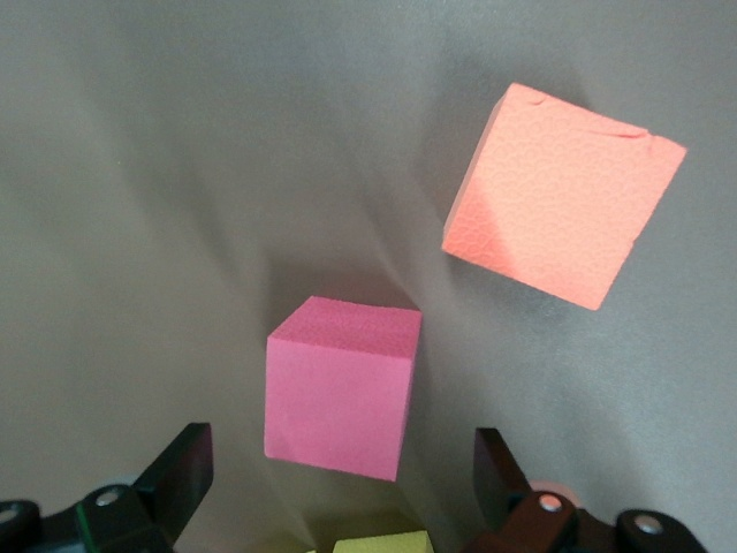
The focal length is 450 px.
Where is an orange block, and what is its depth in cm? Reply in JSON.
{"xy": [564, 184], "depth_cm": 14.6}
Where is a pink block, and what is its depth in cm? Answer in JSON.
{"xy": [341, 356], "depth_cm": 18.1}
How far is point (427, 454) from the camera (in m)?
0.254
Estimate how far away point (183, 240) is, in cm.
24.3
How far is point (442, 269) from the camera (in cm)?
22.3
